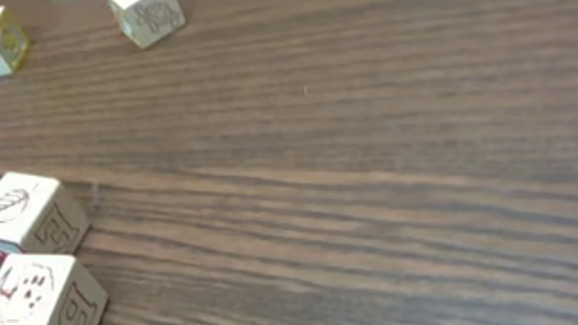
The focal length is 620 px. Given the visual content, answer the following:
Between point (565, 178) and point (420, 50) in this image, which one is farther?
point (420, 50)

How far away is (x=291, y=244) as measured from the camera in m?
0.23

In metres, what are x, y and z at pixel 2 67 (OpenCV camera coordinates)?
(-0.171, -0.057, 0.355)

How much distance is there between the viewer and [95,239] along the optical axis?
0.26m

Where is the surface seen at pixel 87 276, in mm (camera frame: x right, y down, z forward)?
(-73, 41, 218)

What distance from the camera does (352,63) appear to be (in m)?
0.29

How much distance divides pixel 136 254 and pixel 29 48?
0.655 ft

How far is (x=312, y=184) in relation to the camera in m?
0.25

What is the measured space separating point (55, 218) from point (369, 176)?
126 mm

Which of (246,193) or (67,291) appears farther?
(246,193)

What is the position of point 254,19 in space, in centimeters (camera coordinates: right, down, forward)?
(-2.0, -7.9, 33.8)

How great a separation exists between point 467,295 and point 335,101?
0.11 meters

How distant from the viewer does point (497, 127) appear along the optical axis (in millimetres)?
246

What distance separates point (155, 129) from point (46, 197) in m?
0.07

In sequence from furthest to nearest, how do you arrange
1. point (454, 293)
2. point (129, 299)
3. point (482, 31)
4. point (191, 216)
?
point (482, 31) > point (191, 216) > point (129, 299) > point (454, 293)

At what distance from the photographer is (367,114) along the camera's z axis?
0.878 feet

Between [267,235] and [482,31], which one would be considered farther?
[482,31]

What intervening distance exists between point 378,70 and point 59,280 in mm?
165

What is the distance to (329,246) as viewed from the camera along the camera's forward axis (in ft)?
0.74

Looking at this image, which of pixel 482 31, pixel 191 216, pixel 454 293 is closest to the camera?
pixel 454 293

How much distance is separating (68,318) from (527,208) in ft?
0.54

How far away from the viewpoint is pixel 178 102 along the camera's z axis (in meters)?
0.30

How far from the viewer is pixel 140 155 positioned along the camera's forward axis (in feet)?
0.93
